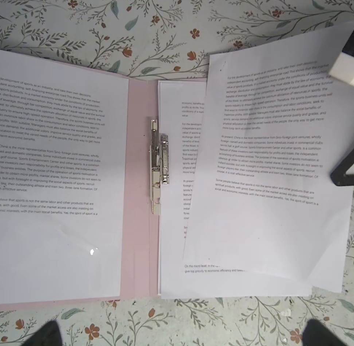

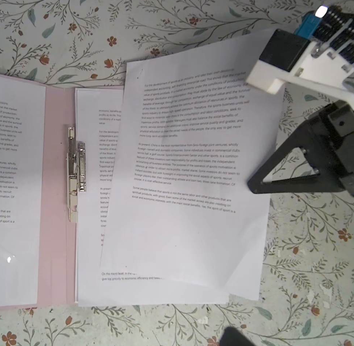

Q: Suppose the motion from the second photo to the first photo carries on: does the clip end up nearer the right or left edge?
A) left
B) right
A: B)
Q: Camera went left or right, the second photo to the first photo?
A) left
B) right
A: A)
